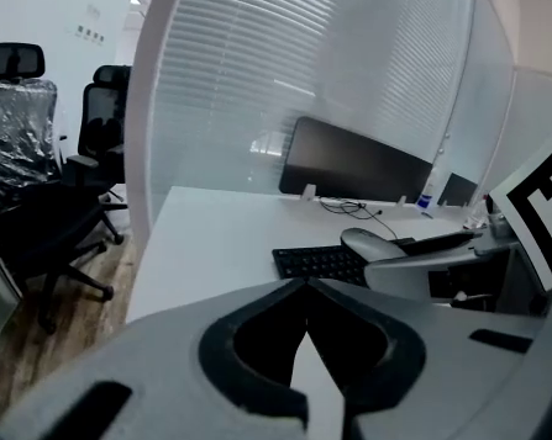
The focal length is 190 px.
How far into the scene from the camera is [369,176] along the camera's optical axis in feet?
2.07

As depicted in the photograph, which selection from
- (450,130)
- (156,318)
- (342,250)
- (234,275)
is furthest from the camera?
(450,130)

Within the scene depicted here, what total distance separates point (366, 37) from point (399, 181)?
0.60 m

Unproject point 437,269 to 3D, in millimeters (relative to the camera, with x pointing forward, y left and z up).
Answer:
(100, -109, -39)

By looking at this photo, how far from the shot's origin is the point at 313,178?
563mm

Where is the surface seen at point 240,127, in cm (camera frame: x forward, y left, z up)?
(46.5, 10.3, 24.7)

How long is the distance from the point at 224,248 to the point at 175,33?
1.675 ft

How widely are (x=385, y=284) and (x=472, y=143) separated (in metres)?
1.54

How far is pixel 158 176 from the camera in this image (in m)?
0.48

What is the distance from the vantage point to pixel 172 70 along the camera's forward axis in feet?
1.13

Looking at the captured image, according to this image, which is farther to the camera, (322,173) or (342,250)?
(322,173)

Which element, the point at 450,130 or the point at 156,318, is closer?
the point at 156,318

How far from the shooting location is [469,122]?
68.9 centimetres

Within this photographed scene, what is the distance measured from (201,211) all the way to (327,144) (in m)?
0.39

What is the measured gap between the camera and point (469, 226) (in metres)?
0.48

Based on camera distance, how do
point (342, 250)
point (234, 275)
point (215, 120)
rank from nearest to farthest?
point (234, 275) → point (342, 250) → point (215, 120)

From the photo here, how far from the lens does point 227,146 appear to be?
0.48 metres

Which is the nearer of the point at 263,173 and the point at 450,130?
the point at 263,173

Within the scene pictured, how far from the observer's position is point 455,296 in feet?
0.30

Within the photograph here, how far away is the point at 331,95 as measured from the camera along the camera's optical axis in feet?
1.54

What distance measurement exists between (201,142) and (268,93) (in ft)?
0.74

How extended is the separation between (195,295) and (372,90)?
2.411 feet

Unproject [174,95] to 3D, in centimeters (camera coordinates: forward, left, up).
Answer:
(38.0, 26.4, 29.7)
